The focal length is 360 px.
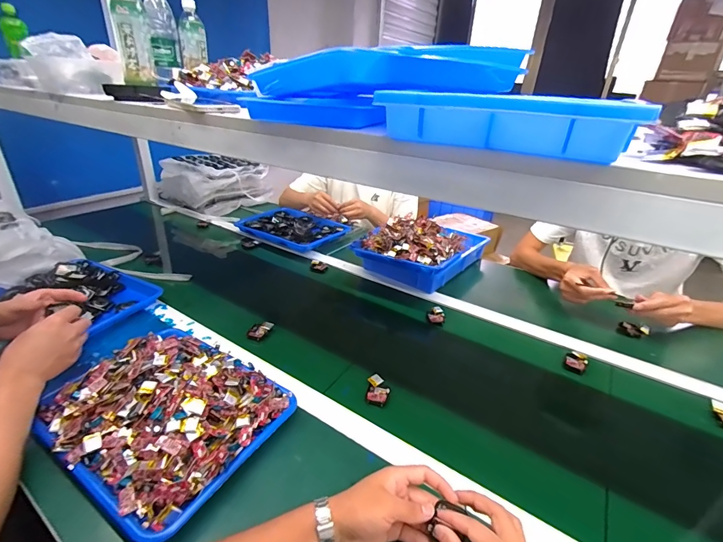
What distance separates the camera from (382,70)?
0.38m

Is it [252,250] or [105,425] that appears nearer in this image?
[105,425]

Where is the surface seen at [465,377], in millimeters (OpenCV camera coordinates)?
(299, 306, 1055)

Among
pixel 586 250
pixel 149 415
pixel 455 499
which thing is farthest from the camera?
pixel 586 250

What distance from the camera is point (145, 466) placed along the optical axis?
43.4 centimetres

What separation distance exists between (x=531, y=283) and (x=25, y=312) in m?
1.09

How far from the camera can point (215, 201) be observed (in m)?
1.32

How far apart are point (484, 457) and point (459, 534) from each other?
0.20 meters

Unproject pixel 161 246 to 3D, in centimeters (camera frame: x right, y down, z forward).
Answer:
(-83.3, -10.2, 149.9)

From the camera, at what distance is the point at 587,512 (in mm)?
471

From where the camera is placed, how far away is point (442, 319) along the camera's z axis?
79.7cm

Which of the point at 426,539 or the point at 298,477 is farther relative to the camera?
the point at 298,477

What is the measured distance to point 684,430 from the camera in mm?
800

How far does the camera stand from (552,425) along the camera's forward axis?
39.25 inches

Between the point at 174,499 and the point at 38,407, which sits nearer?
the point at 174,499

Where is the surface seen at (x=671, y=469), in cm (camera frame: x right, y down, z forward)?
(67.5, 43.1, 81.0)

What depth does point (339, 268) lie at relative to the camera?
1.00 metres

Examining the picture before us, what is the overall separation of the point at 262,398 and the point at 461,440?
1.015 feet

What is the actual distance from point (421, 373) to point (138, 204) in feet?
4.33

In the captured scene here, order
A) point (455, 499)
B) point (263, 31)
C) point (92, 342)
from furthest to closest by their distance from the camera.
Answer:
point (263, 31)
point (92, 342)
point (455, 499)

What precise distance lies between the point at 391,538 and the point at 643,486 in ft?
2.54

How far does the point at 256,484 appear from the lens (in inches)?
18.10

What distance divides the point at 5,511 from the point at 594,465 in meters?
1.14
